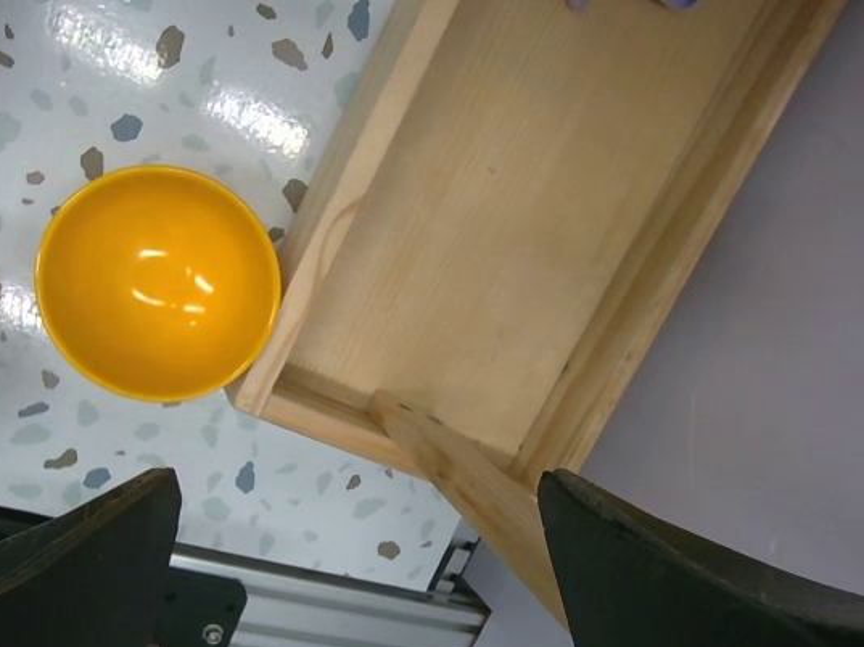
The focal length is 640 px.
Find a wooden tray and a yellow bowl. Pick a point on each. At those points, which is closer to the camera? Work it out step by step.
Wooden tray: at (536, 164), depth: about 39.7 cm
Yellow bowl: at (158, 280), depth: about 32.8 cm
Compare the depths: 32.8 < 39.7
Closer to the camera: yellow bowl
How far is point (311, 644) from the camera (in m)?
0.463
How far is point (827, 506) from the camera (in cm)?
31.6
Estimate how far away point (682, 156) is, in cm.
42.4
